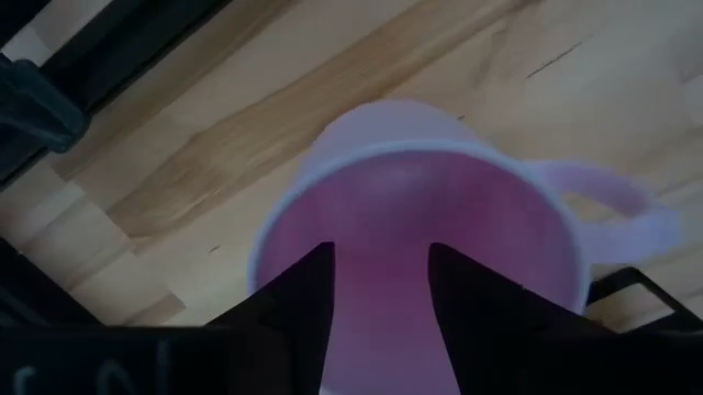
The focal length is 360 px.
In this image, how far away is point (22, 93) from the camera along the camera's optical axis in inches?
5.29

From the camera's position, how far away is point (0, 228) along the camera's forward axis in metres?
0.194

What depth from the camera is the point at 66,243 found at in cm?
19.6

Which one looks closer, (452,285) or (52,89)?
(452,285)

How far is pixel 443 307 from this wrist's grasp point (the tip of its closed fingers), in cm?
2.3

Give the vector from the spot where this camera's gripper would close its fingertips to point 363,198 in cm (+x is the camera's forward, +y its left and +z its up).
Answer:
(6.2, 0.6, 2.0)

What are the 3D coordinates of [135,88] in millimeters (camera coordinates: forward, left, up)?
(161, 100, 51)

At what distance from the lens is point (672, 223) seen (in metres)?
0.178

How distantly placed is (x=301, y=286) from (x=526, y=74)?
0.137m

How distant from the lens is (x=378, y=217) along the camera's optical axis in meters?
0.174

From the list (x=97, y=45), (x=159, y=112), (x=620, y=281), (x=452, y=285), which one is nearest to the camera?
(x=452, y=285)

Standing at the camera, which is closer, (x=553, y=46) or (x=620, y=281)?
(x=553, y=46)

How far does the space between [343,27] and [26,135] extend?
0.482ft

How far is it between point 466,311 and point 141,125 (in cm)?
16.6

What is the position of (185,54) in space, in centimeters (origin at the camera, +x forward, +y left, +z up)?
(15.5, 7.4, 6.4)

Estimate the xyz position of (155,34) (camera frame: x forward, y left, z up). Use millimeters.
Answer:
(144, 81, 68)

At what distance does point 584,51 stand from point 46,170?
0.260 meters

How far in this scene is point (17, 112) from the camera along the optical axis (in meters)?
0.133

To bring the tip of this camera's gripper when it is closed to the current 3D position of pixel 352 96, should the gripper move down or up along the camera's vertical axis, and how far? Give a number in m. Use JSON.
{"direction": "up", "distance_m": 0.066}

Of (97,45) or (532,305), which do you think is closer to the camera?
(532,305)

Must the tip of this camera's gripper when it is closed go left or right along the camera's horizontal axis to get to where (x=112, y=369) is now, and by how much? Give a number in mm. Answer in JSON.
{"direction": "left", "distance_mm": 34}

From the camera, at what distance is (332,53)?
0.152 m

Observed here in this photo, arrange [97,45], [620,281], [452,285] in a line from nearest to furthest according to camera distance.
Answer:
[452,285] → [97,45] → [620,281]

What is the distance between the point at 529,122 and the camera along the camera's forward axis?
0.161 meters

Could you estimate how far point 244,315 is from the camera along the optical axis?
0.061 meters

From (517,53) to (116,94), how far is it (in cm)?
17.9

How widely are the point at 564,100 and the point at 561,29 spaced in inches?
1.16
